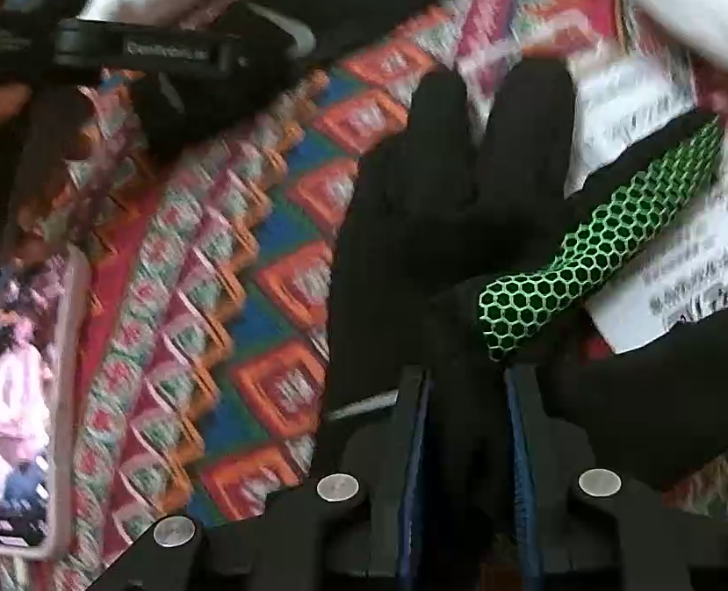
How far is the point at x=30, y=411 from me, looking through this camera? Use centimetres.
21.4 cm

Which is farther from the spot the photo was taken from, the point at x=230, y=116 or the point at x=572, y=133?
the point at x=230, y=116

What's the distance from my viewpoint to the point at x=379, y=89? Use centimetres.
23.1 cm

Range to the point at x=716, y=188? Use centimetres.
15.0 cm

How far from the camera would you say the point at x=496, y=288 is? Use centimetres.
13.3 cm

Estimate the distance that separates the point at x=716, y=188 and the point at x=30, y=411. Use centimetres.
29.4 cm

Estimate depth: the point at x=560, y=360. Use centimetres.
13.8 cm

